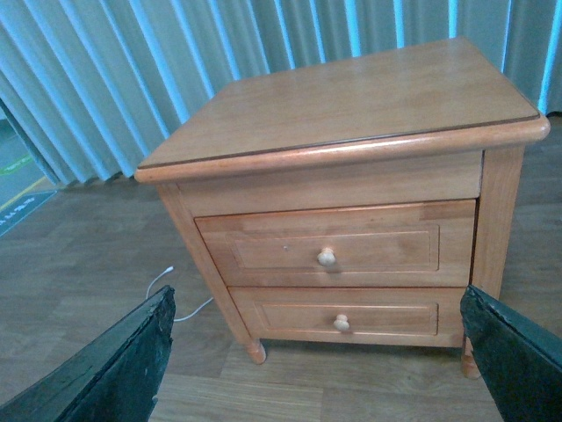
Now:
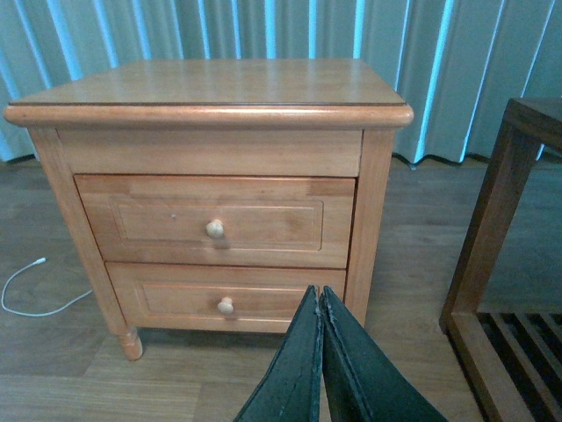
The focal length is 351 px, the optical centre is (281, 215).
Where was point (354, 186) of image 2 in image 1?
[474, 207]
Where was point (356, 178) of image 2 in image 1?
[476, 199]
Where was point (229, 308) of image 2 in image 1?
[345, 325]
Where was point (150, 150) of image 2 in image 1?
[259, 192]
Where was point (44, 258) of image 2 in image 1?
[172, 267]
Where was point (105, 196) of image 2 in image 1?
[223, 234]
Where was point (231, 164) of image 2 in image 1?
[338, 197]
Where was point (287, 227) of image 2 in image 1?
[400, 250]
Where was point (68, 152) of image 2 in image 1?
[188, 200]
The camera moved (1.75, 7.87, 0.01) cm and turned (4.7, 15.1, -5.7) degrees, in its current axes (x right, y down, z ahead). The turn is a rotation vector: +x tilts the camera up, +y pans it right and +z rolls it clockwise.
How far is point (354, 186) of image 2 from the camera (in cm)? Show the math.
Same point in image 1: (474, 207)
Lens distortion: small
Without the rotation = (474, 207) rotated by (-4.7, -15.1, 5.7) degrees = (366, 248)
Shift in y = 248 - 186 = 62 px
Pixels from centre = 248 - 215 = 33 px
Depth = (focal length * move down - pixels from centre * move ahead) / shift = (351 * 7.87 - 33 * 0.01) / 62 = (2762.37 - 0.33) / 62 = 2762.04 / 62 = 44.5 cm
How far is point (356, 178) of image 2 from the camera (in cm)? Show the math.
Same point in image 1: (476, 199)
Lens distortion: small
Without the rotation = (476, 199) rotated by (-4.7, -15.1, 5.7) degrees = (368, 241)
Shift in y = 241 - 178 = 63 px
Pixels from centre = 241 - 215 = 26 px
Depth = (focal length * move down - pixels from centre * move ahead) / shift = (351 * 7.87 - 26 * 0.01) / 63 = (2762.37 - 0.26) / 63 = 2762.11 / 63 = 43.8 cm
